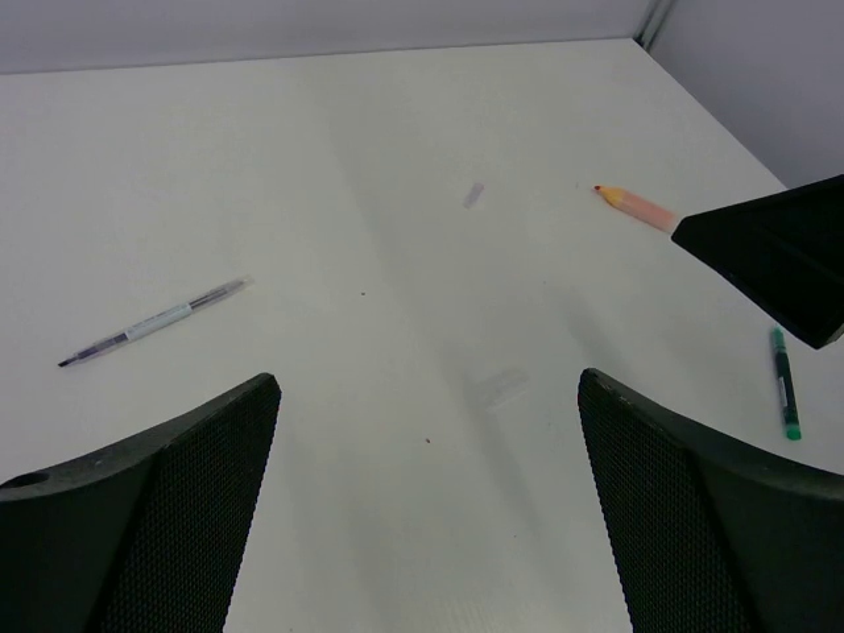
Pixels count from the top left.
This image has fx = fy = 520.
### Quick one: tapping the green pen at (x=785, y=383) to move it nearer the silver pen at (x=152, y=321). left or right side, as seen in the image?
Right.

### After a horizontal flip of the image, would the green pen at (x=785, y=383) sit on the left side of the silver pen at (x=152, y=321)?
Yes.

